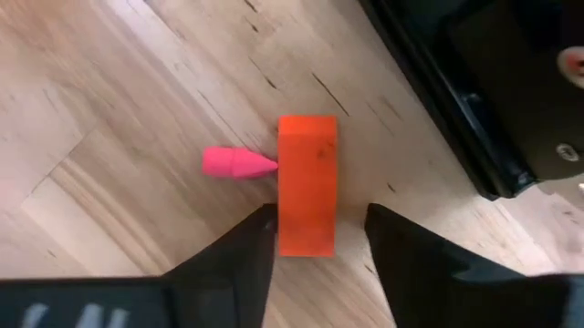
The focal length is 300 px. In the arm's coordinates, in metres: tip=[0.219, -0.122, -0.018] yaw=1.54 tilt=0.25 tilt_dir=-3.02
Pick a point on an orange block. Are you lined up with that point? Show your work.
Orange block: at (307, 185)
Where the gripper would land: (326, 213)
Gap right in the image ≈ -0.007 m
Gap up in the image ≈ 0.012 m
Image right, in the arm's axes = (cos(yaw), sin(yaw)) = (cos(1.54), sin(1.54)) = (0.031, 1.000)
Image up, in the arm's axes = (-sin(yaw), cos(yaw)) = (-1.000, 0.031)
Move = gap right * image right + gap up * image up = -0.007 * (0.031, 1.000) + 0.012 * (-1.000, 0.031) = (-0.012, -0.007) m
New position = tip + move = (0.219, -0.122) + (-0.012, -0.007) = (0.207, -0.129) m
Length of the move = sqrt((-0.012)^2 + (-0.007)^2) = 0.014 m
Lined up (within 0.02 m)? 0.014 < 0.02, so yes
